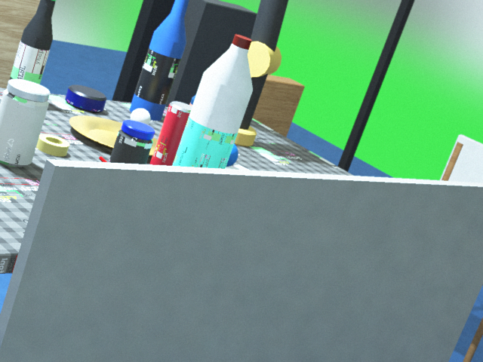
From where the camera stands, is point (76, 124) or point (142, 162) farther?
point (76, 124)

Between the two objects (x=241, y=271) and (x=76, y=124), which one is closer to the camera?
(x=241, y=271)

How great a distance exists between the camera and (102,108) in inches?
83.16

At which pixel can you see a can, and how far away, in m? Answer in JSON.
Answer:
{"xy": [170, 133], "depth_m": 1.822}

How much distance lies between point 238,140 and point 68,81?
418.5cm

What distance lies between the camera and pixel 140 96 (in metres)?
2.199

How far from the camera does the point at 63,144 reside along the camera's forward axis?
5.743 ft

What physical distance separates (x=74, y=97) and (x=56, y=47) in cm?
515.6

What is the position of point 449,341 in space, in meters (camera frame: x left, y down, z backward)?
(-0.456, 0.352, -2.154)

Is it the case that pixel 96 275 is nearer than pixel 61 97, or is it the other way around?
pixel 96 275

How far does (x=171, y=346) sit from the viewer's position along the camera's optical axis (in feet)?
4.883

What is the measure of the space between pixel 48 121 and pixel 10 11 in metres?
1.823

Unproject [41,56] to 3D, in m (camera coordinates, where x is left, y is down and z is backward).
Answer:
(0.400, -0.250, -1.970)

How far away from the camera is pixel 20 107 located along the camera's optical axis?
1574 mm

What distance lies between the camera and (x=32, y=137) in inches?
63.12

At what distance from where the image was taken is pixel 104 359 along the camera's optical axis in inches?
54.95

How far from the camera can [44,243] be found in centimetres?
122.4

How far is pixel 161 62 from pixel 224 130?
573mm
